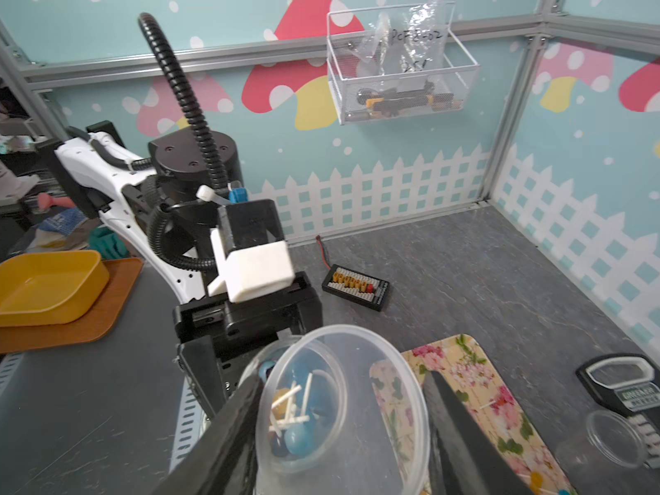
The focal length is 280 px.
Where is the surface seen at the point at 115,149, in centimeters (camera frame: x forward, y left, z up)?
(38.0, 28.9, 12.4)

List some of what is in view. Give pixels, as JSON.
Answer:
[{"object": "lid", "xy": [381, 386]}]

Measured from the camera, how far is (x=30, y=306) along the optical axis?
65.9cm

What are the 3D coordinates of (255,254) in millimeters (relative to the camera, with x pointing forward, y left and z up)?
(147, 39, -3)

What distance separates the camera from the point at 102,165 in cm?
37.5

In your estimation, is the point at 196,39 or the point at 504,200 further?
the point at 504,200

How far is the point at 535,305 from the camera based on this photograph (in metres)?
0.582

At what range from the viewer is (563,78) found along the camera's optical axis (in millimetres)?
588

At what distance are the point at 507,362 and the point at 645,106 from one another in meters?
0.487

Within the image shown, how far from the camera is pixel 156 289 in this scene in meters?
0.680

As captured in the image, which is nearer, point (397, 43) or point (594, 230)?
point (397, 43)

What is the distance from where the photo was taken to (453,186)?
85.3 cm

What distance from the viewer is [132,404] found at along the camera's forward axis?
50.7cm

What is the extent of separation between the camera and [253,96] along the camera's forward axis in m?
0.587

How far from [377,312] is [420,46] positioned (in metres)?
0.505

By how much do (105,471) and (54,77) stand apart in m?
0.613

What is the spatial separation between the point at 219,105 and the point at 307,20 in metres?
0.237

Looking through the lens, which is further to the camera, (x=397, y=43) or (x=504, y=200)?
(x=504, y=200)
